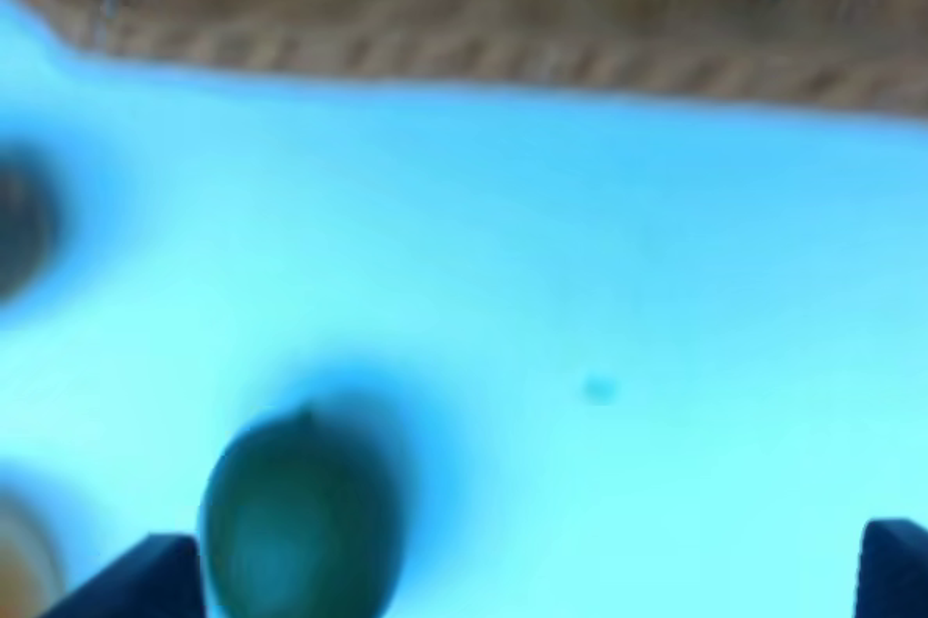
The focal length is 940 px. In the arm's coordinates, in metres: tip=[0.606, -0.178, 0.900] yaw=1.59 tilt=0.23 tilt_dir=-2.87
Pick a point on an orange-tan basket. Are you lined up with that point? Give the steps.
Orange-tan basket: at (849, 49)
Where the gripper would land: (545, 343)
Gap right in the image ≈ 0.071 m
Gap up in the image ≈ 0.079 m
Image right, in the arm's axes = (cos(yaw), sin(yaw)) = (cos(1.59), sin(1.59)) = (-0.019, 1.000)
Image up, in the arm's axes = (-sin(yaw), cos(yaw)) = (-1.000, -0.019)
Move = gap right × image right + gap up × image up = 0.071 × (-0.019, 1.000) + 0.079 × (-1.000, -0.019) = (-0.080, 0.069) m
Goal = tip + move = (0.606, -0.178) + (-0.080, 0.069) = (0.526, -0.109) m
Length of the move = √((-0.080)² + 0.069²) = 0.106 m
Lined up (within 0.02 m)? 0.106 ≥ 0.02, so no
